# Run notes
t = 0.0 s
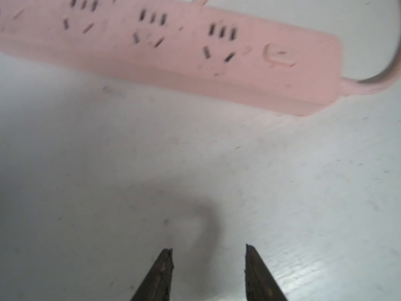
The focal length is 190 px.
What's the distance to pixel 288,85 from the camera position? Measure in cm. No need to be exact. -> Approx. 11 centimetres.
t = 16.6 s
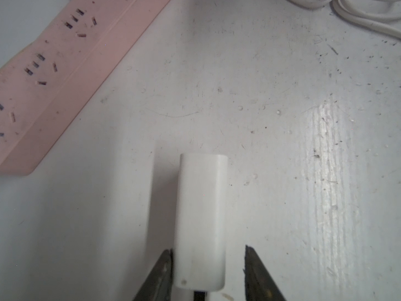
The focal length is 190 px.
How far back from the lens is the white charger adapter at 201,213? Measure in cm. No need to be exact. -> Approx. 9 centimetres.
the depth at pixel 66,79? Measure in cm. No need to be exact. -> Approx. 13 centimetres.
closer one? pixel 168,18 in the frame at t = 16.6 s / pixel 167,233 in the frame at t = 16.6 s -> Pixel 167,233 in the frame at t = 16.6 s.
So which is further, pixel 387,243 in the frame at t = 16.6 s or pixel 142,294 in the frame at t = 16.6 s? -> Pixel 387,243 in the frame at t = 16.6 s.
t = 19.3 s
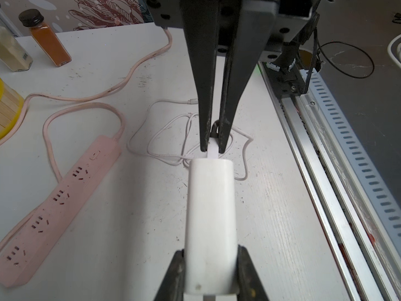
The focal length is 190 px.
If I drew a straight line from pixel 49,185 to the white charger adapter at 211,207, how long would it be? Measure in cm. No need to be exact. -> Approx. 38 centimetres.
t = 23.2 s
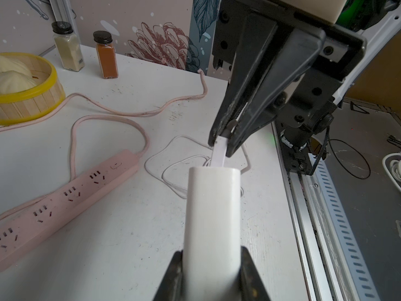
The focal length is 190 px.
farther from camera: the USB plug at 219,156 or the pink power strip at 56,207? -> The pink power strip.
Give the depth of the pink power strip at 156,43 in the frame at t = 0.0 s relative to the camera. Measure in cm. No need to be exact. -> Approx. 11 centimetres.
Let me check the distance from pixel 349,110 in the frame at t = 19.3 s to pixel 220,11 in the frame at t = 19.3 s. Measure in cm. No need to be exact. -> Approx. 41 centimetres.
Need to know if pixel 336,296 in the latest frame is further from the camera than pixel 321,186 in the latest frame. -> No.
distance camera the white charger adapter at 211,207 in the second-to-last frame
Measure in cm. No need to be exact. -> Approx. 9 centimetres.
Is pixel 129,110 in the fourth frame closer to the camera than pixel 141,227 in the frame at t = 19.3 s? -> No.
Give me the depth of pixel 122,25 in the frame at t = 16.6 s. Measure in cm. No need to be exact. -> Approx. 14 centimetres.
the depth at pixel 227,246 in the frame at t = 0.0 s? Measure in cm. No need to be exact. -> Approx. 12 centimetres.
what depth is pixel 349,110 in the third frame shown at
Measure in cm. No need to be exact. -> Approx. 38 centimetres.
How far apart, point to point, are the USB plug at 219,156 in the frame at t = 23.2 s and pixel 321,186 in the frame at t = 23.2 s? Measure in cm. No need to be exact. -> Approx. 44 centimetres.
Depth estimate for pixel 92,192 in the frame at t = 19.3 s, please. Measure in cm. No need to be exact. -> Approx. 33 centimetres.
